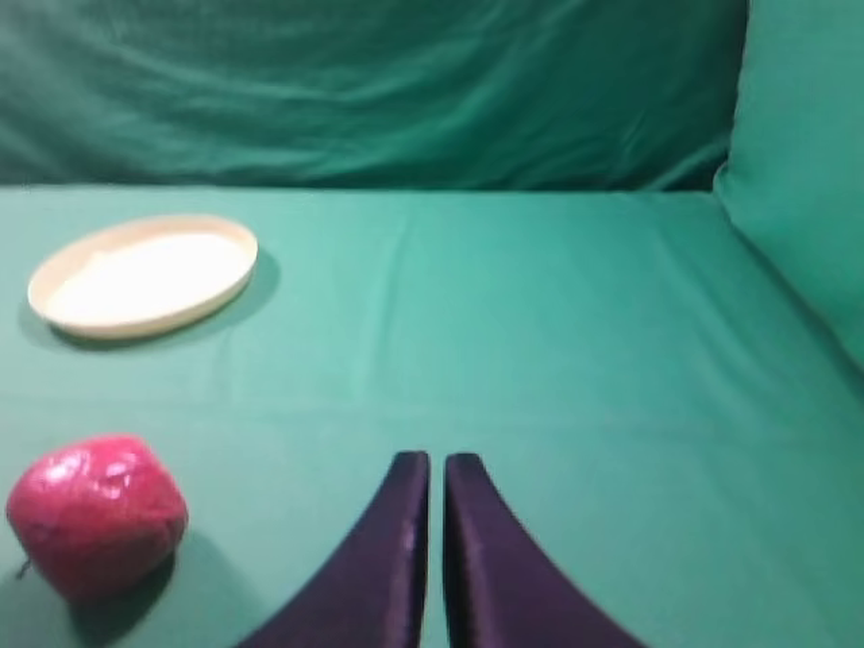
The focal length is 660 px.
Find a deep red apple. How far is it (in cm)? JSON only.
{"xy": [97, 513], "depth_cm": 30.0}
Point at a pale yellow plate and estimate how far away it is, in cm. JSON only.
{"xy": [142, 277], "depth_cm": 59.2}
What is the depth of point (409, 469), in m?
0.11
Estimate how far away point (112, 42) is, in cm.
71.2
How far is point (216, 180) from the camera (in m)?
0.78
